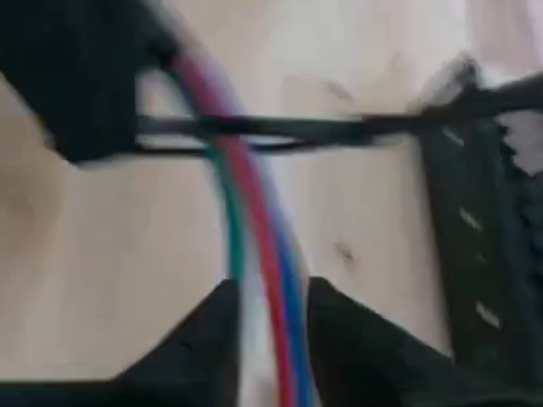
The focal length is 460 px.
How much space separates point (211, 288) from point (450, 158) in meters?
0.134

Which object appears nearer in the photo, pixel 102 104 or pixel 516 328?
pixel 102 104

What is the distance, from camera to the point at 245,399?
17.7 cm

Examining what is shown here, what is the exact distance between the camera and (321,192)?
0.752 ft

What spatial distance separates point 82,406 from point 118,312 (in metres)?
0.150

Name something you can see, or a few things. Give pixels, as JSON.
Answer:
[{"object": "zip tie", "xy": [254, 129]}, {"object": "cables", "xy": [267, 240]}]

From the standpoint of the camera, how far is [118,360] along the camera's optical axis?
6.58 inches

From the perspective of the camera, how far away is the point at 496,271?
19.8 cm

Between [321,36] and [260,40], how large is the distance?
0.128 ft

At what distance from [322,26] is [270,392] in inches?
8.09

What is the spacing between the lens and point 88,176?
0.192m

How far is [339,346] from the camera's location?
0.083m

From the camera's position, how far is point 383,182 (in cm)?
24.4

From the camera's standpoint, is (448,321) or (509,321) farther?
(448,321)

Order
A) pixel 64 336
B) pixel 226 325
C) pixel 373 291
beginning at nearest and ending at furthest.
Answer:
1. pixel 226 325
2. pixel 64 336
3. pixel 373 291

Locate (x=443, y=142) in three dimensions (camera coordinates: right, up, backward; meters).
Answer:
(0.086, 0.031, -0.242)

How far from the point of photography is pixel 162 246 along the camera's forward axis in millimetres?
191

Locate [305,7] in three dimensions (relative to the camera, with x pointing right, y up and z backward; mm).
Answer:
(19, 116, -279)
